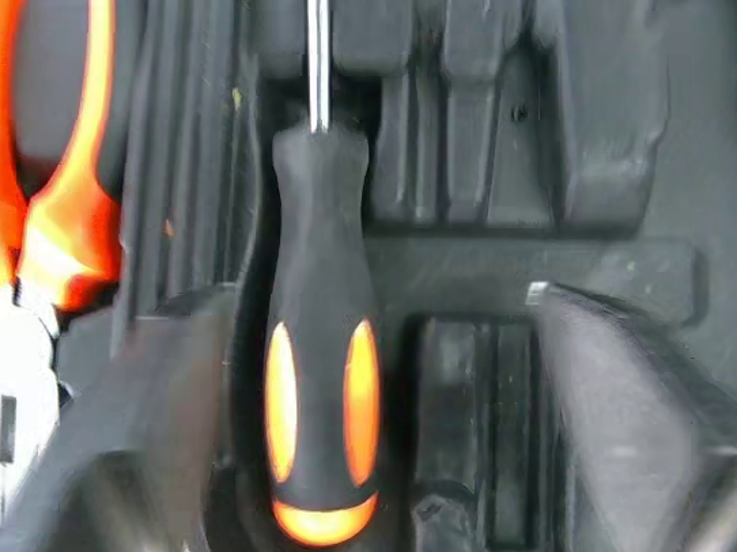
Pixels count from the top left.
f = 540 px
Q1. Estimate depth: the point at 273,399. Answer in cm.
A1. 9.8 cm

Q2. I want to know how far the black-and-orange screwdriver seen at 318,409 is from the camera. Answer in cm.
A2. 9.6 cm

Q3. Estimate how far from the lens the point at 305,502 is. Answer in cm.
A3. 9.6 cm

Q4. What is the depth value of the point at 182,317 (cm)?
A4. 11.4 cm

